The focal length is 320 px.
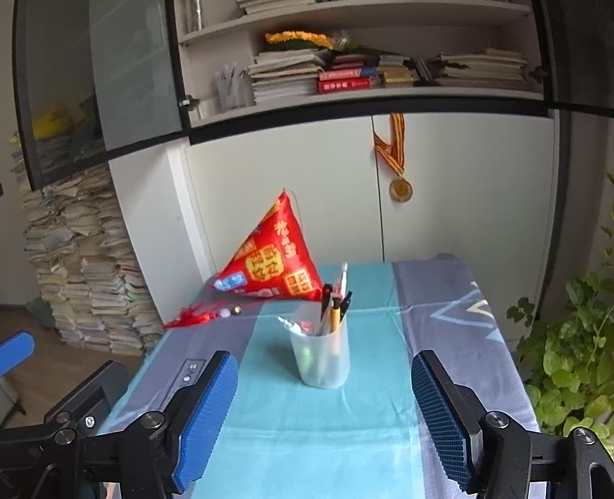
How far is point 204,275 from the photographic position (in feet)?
3.187

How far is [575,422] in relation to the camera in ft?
1.361

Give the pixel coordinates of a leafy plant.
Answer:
(607, 348)

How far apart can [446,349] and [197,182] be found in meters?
0.782

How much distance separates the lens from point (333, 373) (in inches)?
15.23

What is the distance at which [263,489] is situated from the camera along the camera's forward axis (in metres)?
0.274

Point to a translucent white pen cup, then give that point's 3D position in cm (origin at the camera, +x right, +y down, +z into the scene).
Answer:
[320, 357], at (1.5, 13.0, 37.4)

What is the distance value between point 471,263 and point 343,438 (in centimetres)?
72.9

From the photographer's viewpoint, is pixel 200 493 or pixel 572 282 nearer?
pixel 200 493

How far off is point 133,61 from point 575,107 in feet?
3.741

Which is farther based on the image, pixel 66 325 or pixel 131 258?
pixel 66 325

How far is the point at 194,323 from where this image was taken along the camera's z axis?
58.2 cm

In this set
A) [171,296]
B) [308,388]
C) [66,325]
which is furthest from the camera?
[66,325]

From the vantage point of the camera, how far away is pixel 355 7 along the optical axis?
0.678 meters

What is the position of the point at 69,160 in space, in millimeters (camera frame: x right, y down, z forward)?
(-450, -176, 478)

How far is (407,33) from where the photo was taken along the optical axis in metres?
0.887

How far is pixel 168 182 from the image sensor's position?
2.758 feet

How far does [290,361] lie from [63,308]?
151.6 centimetres

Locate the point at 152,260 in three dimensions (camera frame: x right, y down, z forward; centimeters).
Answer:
(-49.8, 2.9, 96.1)
